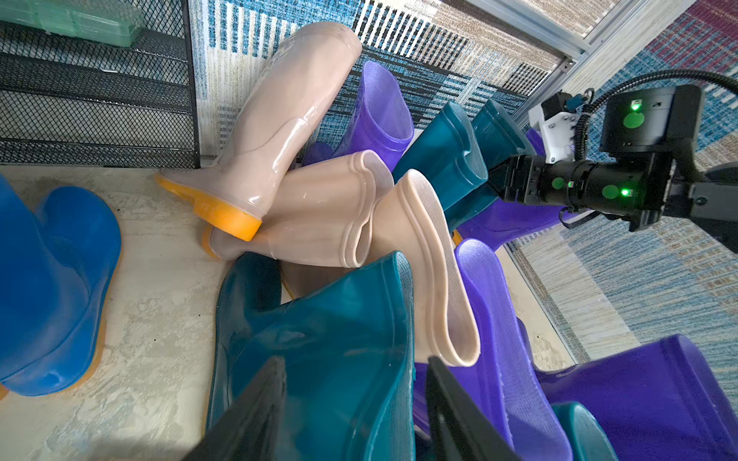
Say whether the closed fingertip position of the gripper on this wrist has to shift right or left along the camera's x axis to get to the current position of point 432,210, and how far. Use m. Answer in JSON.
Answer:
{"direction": "right", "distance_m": 0.073}

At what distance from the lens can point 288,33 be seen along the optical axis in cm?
39.8

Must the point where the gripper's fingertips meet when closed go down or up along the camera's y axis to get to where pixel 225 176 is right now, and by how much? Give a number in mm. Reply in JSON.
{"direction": "up", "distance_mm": 103}

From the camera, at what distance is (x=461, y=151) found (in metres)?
0.364

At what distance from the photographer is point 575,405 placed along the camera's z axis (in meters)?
0.188

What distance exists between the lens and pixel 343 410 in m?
0.164

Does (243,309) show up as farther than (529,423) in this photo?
Yes

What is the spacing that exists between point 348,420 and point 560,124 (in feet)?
1.414

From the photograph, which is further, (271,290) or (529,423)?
(271,290)

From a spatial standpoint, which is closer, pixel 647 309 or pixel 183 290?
pixel 183 290

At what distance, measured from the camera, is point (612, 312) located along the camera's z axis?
0.610 m

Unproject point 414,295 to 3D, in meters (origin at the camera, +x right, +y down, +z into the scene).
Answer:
(0.050, 0.058, 0.224)

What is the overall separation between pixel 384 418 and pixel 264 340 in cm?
16.0

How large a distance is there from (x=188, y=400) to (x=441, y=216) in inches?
13.97

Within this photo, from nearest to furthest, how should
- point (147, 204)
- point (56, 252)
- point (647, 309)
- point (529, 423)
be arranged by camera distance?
point (529, 423) → point (56, 252) → point (147, 204) → point (647, 309)

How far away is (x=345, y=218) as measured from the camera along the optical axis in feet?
0.914

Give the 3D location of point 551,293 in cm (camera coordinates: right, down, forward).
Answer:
(54.7, 18.3, 72.1)

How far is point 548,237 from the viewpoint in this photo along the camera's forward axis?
0.716 m

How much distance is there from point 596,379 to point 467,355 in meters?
0.297

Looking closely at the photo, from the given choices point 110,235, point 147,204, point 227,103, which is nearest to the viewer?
point 110,235

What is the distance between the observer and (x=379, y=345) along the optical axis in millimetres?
204

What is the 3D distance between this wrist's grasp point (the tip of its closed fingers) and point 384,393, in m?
0.082

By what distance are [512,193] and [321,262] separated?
0.314 meters

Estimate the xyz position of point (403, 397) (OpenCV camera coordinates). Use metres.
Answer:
(0.030, 0.104, 0.165)

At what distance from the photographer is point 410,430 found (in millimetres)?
150

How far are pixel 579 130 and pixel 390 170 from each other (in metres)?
0.275

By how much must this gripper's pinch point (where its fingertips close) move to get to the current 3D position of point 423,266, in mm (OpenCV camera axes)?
(60, -14, 138)
